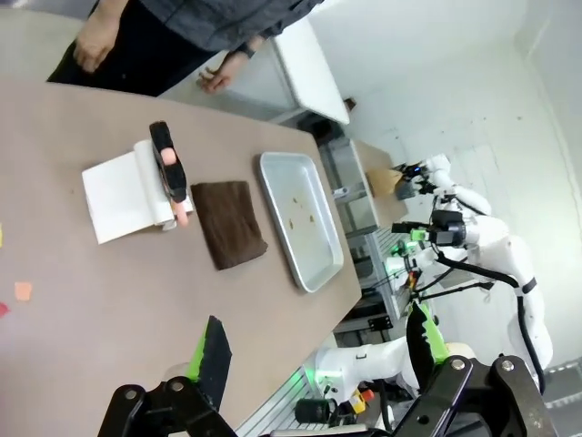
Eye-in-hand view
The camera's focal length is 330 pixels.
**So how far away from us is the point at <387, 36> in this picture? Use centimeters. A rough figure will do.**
267 cm, roughly.

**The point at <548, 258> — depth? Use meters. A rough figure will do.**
About 3.19 m.

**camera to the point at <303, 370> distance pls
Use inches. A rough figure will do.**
Around 38 in.

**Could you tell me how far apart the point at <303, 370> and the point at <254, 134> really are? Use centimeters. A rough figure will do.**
70 cm

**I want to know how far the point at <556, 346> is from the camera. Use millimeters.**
Roughly 3194 mm from the viewpoint.

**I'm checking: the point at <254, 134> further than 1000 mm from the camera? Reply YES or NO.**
NO.

